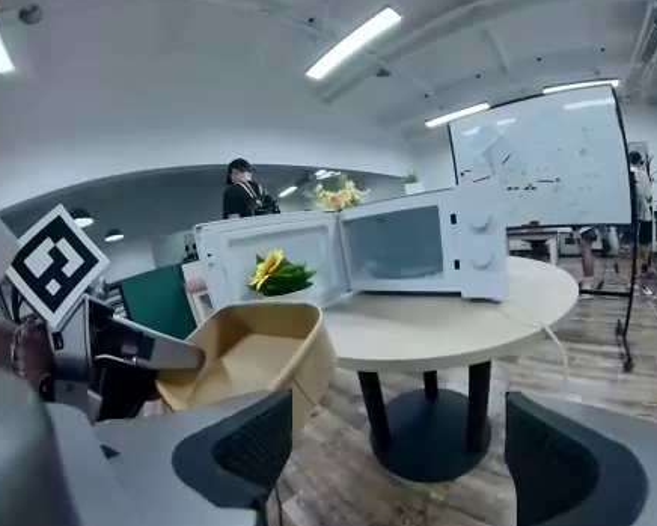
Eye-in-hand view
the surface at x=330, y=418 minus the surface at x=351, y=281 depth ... 410 mm
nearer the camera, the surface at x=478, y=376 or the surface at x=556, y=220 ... The surface at x=478, y=376
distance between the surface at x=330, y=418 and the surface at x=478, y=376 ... 843 mm
